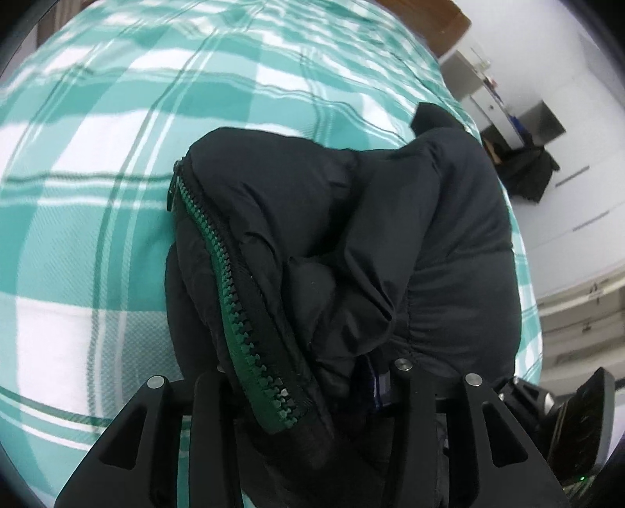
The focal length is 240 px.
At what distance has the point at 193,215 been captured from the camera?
105 millimetres

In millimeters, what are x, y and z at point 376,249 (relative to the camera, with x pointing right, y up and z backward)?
(31, 4, -110)

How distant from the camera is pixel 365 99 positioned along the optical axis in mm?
349

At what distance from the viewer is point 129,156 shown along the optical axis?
5.69 inches

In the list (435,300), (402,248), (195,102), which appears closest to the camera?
(402,248)

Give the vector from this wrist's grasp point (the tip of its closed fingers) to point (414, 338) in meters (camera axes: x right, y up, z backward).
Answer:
(0.069, -0.018, -0.011)

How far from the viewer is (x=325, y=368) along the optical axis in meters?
0.093

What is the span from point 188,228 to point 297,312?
0.067m

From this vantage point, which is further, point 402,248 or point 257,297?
point 402,248

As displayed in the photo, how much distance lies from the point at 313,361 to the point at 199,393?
4.7 centimetres

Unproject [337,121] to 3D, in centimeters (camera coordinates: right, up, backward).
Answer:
(3.6, 17.7, -27.9)

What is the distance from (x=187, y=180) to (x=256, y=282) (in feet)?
0.225

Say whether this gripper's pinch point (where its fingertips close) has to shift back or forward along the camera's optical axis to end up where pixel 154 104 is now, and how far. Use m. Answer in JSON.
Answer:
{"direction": "forward", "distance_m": 0.036}

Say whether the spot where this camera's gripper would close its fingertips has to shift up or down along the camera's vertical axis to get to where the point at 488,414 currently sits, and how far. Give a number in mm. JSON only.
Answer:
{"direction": "down", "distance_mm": 21}

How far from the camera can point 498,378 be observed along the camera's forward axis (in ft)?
0.433

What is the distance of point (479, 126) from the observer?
52.91 inches

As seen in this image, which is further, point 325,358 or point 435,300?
point 435,300

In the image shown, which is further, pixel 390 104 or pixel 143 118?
pixel 390 104

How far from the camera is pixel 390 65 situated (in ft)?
2.027

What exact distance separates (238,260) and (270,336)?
0.034 m

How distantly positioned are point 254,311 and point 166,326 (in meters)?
0.086

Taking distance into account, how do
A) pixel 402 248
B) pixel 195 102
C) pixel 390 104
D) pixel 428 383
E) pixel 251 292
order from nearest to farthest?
pixel 428 383, pixel 251 292, pixel 402 248, pixel 195 102, pixel 390 104

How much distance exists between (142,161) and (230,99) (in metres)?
0.123

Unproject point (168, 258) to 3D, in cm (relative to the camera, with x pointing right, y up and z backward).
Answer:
(-8.8, -0.1, -13.2)

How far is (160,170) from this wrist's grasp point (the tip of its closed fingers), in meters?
0.158

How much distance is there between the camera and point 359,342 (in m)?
0.095

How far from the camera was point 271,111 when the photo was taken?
23.2cm
